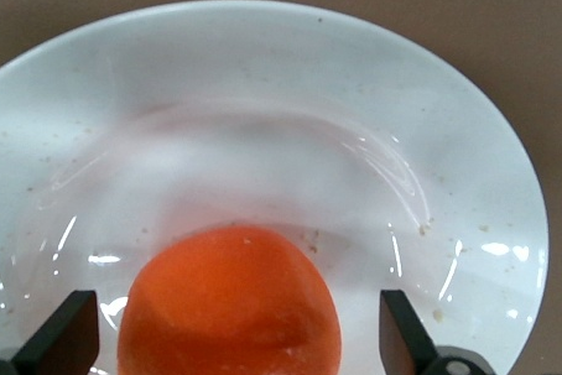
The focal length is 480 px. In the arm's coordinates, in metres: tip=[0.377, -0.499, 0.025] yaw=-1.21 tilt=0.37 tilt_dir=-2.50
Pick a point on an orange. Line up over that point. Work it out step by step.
Orange: at (230, 318)
Going straight down, the gripper lands at: (240, 300)
Error right in the image ≈ -0.003 m
Error up in the image ≈ 0.016 m (measured in the arm's xy plane; from this camera angle, the point appears below the landing spot)
Image right, in the arm's axes = (cos(yaw), sin(yaw)) = (cos(-1.21), sin(-1.21)) = (0.353, -0.936)
Image up, in the arm's axes = (-sin(yaw), cos(yaw)) = (0.936, 0.353)
Move = error right × image right + error up × image up = -0.003 × (0.353, -0.936) + 0.016 × (0.936, 0.353) = (0.014, 0.008) m
Target = tip + move = (0.377, -0.499) + (0.014, 0.008) = (0.391, -0.491) m
Distance to move = √(0.014² + 0.008²) = 0.016 m
Lined up already (within 0.02 m)? 0.016 < 0.02, so yes
